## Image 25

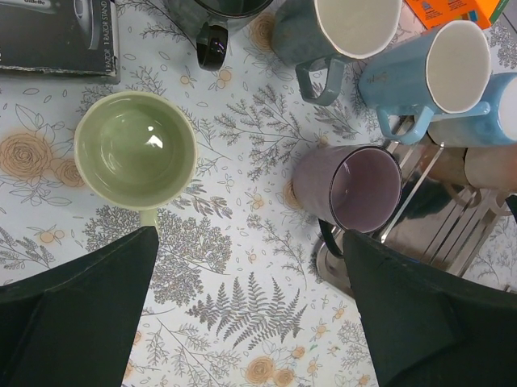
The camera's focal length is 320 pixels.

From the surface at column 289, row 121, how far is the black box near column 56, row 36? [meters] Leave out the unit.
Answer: 0.232
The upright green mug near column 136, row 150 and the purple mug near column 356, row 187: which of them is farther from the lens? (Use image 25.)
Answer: purple mug
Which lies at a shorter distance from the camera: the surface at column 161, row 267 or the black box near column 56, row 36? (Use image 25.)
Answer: black box near column 56, row 36
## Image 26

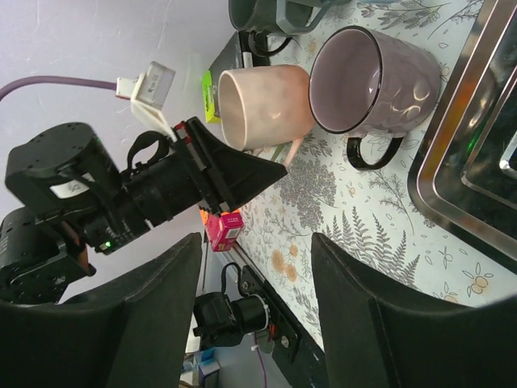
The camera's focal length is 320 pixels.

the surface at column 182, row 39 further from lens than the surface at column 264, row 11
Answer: Yes
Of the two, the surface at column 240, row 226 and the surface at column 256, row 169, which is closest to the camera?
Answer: surface at column 256, row 169
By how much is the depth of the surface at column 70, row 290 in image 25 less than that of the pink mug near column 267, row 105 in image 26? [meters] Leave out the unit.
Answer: 0.235
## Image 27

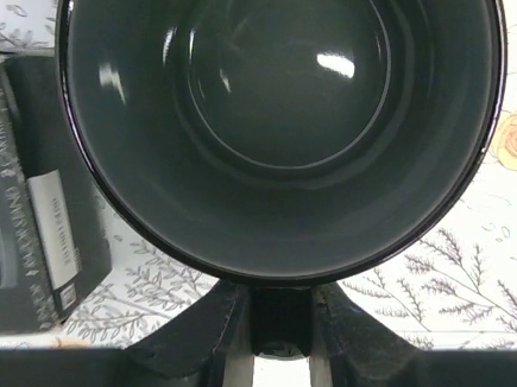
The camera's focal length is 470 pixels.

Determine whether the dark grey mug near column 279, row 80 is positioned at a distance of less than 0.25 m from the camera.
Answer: Yes
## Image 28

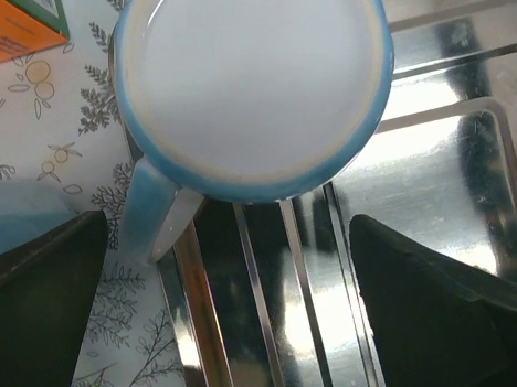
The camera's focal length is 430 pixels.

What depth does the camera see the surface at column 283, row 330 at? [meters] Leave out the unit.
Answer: 0.215
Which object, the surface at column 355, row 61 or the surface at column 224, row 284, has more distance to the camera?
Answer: surface at column 224, row 284
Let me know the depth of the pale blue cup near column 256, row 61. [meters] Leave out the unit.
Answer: 0.114
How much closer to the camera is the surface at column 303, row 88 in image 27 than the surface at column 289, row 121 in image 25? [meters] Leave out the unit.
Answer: 0.229
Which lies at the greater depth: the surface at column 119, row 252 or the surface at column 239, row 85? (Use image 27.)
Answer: surface at column 119, row 252
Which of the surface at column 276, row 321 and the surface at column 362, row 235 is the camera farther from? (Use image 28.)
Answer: surface at column 276, row 321
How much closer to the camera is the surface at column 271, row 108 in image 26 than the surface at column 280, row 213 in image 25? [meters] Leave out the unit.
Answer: 0.063
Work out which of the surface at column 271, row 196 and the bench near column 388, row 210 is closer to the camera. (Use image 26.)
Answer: bench near column 388, row 210
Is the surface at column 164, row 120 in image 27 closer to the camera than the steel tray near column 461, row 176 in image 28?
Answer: Yes
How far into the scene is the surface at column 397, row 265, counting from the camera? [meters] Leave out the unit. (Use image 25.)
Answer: 0.096
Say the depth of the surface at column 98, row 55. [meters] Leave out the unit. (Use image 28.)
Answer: 0.204
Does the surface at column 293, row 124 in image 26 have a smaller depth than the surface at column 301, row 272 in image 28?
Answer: No
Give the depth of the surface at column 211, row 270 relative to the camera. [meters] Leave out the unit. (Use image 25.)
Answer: 0.365
